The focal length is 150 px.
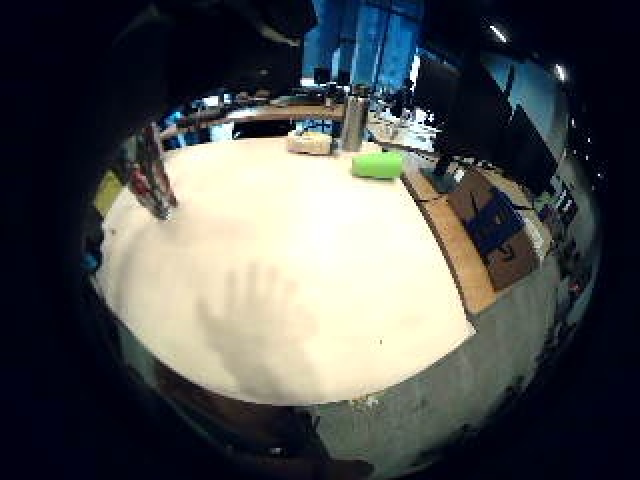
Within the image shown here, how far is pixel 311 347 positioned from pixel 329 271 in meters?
0.14

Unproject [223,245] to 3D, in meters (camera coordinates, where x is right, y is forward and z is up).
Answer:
(-0.211, 0.288, -0.056)

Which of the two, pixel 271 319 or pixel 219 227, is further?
pixel 219 227

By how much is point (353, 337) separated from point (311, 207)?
296 mm

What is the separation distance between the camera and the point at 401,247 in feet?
1.11

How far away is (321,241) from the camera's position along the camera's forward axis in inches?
12.83

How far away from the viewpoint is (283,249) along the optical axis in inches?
11.92

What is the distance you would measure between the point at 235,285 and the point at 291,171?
0.38 m

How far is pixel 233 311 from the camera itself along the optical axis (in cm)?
21.0

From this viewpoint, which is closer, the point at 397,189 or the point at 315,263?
the point at 315,263

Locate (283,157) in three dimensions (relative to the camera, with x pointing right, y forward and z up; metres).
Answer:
(-0.151, 0.548, 0.232)

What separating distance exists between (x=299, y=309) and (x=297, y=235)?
0.496 ft

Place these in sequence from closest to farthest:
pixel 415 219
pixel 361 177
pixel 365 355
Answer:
pixel 365 355 < pixel 415 219 < pixel 361 177

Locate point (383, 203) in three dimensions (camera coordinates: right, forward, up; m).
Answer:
(0.175, 0.434, 0.046)

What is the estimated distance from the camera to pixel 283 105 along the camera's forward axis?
0.76m

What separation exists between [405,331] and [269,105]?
3.849 feet

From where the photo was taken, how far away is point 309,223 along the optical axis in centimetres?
35.5

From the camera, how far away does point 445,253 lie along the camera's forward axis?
397mm

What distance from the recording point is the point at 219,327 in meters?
0.19

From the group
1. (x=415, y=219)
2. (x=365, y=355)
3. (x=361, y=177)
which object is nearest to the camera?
(x=365, y=355)

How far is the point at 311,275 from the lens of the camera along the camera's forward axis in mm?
274

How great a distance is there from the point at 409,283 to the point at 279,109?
0.96 meters

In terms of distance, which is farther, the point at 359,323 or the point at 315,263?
the point at 315,263
